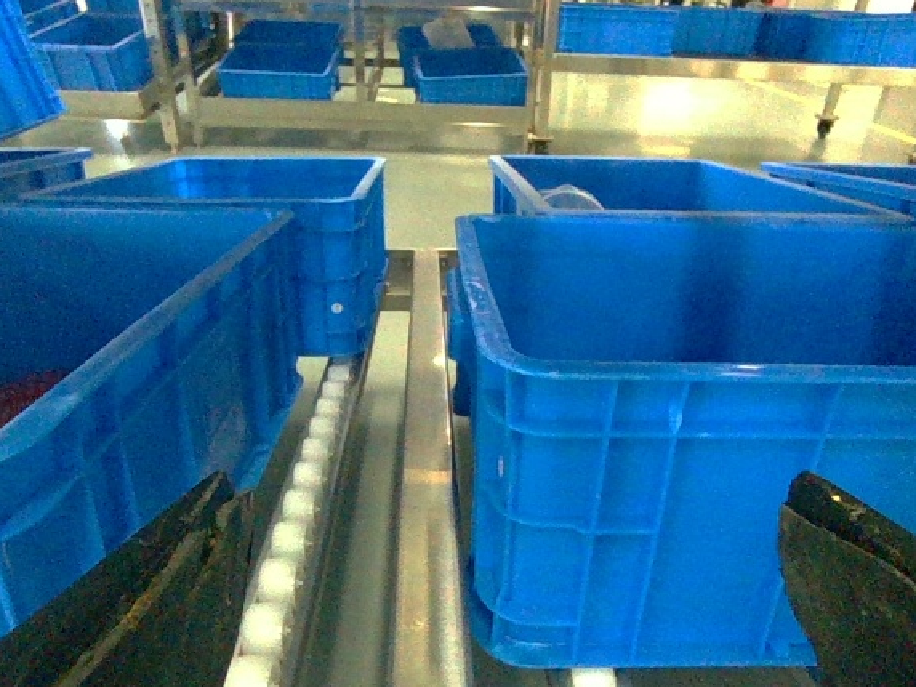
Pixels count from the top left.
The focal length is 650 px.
In this picture, the ribbed blue crate at <162, 308> is left of the gripper or right? Answer: Left.
